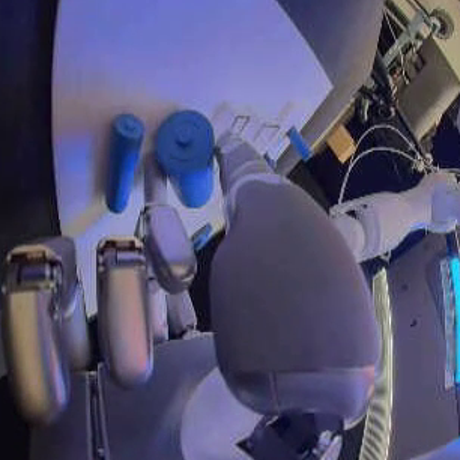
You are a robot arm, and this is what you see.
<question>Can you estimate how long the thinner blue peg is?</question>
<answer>It's about 0.047 m long.</answer>
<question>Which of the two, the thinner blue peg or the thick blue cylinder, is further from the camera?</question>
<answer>Farther: the thick blue cylinder</answer>
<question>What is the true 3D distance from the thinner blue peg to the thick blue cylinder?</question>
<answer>Somewhere around 0.042 m.</answer>
